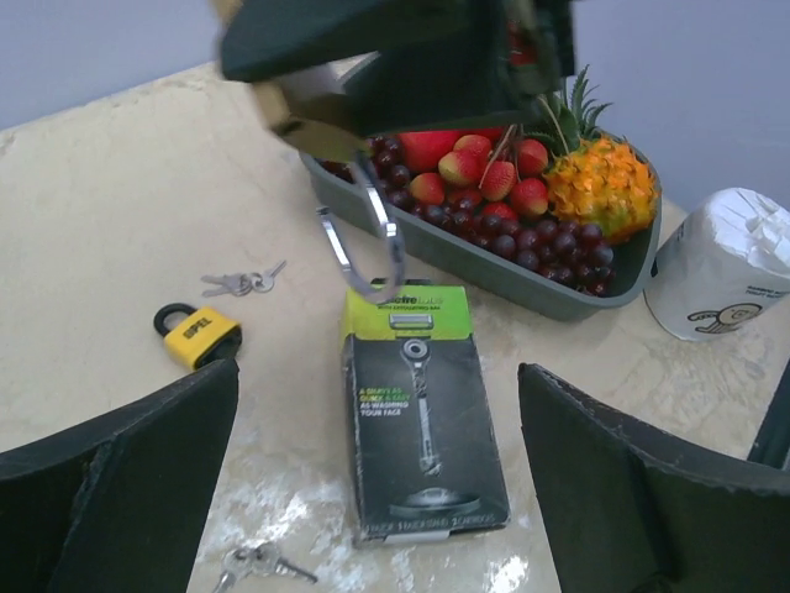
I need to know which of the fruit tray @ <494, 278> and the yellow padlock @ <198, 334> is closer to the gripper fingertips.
yellow padlock
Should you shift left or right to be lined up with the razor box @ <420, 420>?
right
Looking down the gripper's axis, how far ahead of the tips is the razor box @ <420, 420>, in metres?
0.077
